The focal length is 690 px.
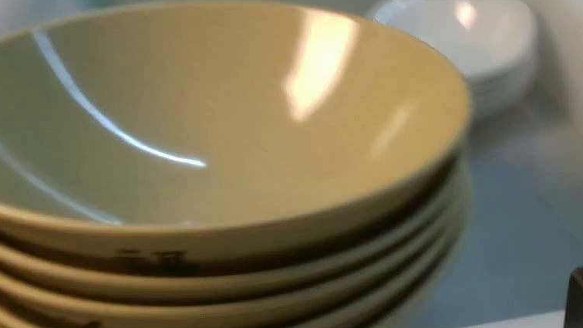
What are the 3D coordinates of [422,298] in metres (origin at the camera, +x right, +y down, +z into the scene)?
(0.051, 0.052, 0.267)

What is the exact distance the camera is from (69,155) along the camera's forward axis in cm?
34.6

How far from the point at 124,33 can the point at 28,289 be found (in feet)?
0.611

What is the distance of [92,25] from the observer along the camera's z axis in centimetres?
37.9

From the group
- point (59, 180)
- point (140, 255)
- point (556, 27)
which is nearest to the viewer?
point (140, 255)

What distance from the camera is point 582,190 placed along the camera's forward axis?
0.411 metres

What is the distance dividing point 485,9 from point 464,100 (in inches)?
9.61

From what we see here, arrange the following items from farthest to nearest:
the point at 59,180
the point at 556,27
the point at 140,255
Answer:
1. the point at 556,27
2. the point at 59,180
3. the point at 140,255

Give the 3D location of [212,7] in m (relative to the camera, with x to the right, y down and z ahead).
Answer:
(-0.045, -0.090, 0.402)

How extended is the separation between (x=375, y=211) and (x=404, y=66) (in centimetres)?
13.1

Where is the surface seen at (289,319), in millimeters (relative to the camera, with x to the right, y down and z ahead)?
(0, 53, 238)

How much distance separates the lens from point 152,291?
0.220 m

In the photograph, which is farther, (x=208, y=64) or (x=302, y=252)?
(x=208, y=64)

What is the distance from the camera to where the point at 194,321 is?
0.736 ft

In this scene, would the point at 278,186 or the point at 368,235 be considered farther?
the point at 278,186

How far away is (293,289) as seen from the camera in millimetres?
233

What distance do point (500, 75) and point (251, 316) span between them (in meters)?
0.277

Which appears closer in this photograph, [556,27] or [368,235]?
[368,235]

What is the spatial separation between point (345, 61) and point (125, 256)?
19.4 centimetres

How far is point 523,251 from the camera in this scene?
0.380m

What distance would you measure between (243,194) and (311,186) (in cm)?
3.5

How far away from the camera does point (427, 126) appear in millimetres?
305

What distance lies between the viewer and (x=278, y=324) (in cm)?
23.7
